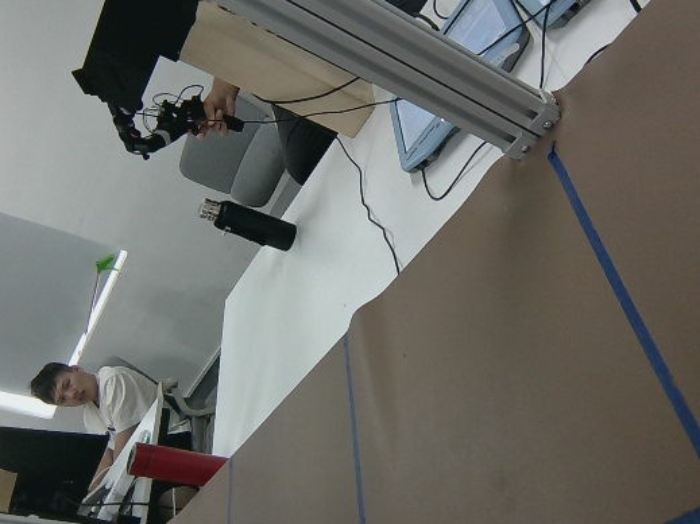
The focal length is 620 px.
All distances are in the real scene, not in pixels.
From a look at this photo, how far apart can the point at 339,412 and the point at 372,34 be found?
0.496m

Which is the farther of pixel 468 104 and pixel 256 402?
pixel 256 402

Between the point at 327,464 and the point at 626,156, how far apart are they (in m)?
0.527

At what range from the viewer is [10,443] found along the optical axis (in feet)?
6.339

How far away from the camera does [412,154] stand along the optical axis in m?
1.028

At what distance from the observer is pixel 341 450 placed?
0.791 m

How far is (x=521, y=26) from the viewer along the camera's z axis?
86.6 centimetres

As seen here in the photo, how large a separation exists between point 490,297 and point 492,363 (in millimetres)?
70

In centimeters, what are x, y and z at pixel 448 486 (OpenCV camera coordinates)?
(9.4, 21.5, 59.4)

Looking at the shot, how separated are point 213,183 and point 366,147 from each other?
1595 millimetres

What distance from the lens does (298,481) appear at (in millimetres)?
869

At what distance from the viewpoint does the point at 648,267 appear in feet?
1.542

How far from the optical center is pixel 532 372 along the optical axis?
543mm

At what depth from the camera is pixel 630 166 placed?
0.516m

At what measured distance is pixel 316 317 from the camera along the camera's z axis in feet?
4.079

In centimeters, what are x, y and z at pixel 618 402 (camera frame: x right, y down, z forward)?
(19.9, 10.4, 45.8)

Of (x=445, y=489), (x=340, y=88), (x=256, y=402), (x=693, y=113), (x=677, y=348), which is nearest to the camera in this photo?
(x=677, y=348)

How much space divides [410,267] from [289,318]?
0.642 m

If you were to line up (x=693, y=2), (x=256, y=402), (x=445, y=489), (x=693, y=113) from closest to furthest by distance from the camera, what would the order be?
(x=693, y=113), (x=693, y=2), (x=445, y=489), (x=256, y=402)

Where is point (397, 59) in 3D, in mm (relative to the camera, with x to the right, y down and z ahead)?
(42, -178, 546)

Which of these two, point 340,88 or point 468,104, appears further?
point 340,88

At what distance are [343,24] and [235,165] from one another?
2.271 m

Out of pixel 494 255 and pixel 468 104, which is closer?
pixel 468 104
